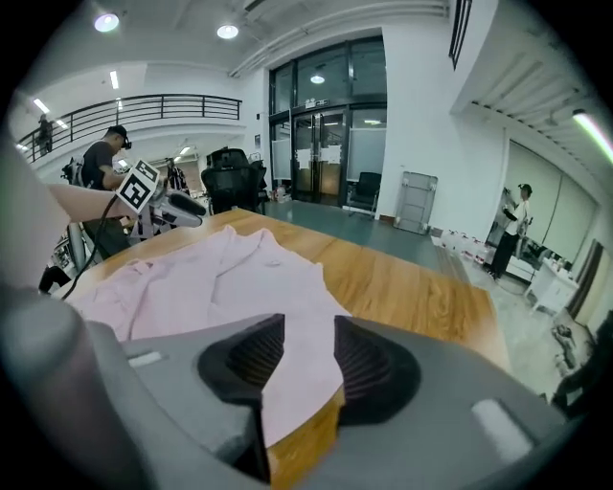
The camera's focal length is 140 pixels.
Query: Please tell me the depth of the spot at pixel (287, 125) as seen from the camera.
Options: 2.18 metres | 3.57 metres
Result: 3.57 metres
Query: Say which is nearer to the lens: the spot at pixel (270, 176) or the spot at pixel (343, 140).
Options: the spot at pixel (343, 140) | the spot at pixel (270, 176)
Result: the spot at pixel (343, 140)
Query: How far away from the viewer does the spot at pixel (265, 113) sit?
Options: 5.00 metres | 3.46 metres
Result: 3.46 metres
